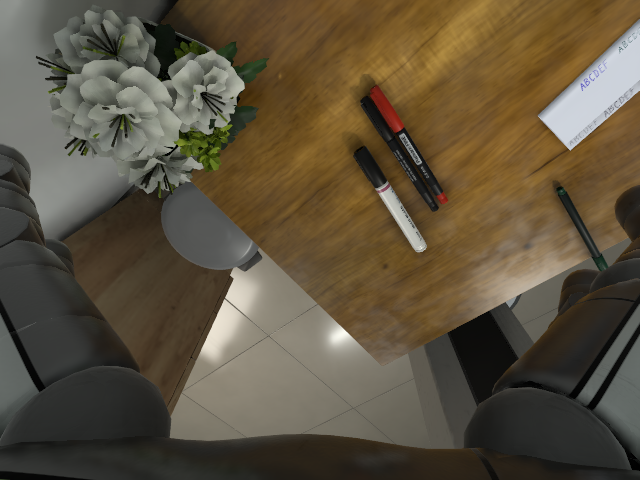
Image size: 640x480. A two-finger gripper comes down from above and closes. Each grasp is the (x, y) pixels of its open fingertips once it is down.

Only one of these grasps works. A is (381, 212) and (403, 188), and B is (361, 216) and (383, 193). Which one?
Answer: A

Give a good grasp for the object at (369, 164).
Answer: [[377, 209], [407, 191]]

